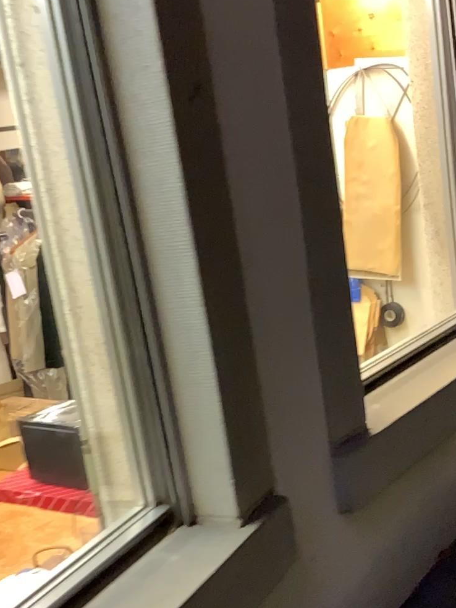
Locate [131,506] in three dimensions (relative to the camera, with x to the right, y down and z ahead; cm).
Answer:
(-18, 38, 184)

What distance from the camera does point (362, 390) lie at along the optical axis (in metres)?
2.24

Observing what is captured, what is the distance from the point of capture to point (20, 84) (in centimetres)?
175

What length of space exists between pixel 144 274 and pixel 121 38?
1.25 ft

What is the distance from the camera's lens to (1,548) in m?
2.84

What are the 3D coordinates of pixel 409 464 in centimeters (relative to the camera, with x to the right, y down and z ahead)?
(42, 38, 227)

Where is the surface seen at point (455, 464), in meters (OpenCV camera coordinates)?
(0.58, 0.41, 2.48)

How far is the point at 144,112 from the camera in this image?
5.25 feet

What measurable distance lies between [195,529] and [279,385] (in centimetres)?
32

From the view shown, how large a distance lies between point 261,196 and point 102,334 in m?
0.39

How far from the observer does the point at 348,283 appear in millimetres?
2299

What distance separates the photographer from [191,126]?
166 centimetres

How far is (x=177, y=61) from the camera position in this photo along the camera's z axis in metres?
1.63

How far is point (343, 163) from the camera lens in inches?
91.3

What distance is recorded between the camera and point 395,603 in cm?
226
